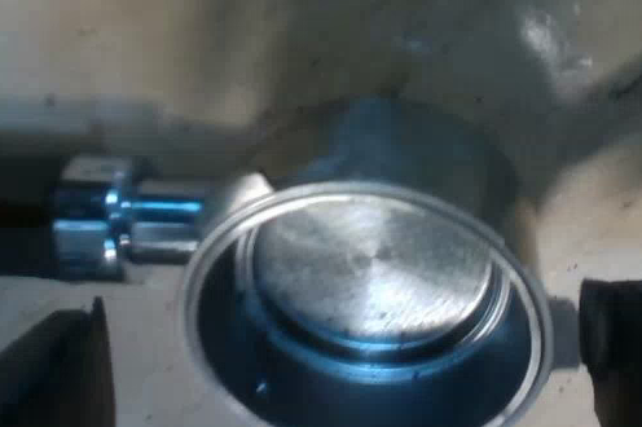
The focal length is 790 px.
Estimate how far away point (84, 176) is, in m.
0.148
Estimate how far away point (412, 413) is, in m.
0.136
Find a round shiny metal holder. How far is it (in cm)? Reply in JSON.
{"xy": [364, 321], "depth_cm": 14.3}
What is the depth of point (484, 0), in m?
0.130
